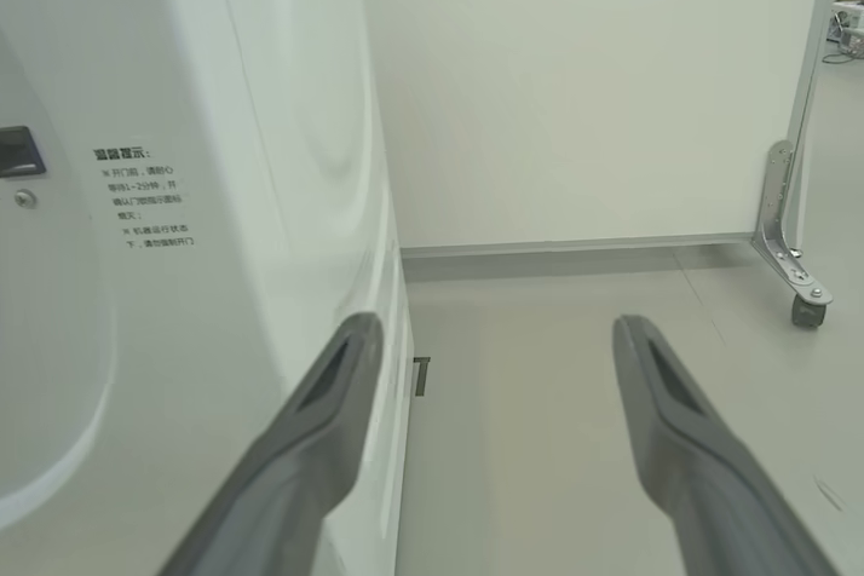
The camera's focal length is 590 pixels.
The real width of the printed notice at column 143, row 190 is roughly 1.4 inches.
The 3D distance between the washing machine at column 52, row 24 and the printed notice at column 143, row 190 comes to 2.6 inches.
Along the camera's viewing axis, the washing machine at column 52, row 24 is 8.2 inches out.
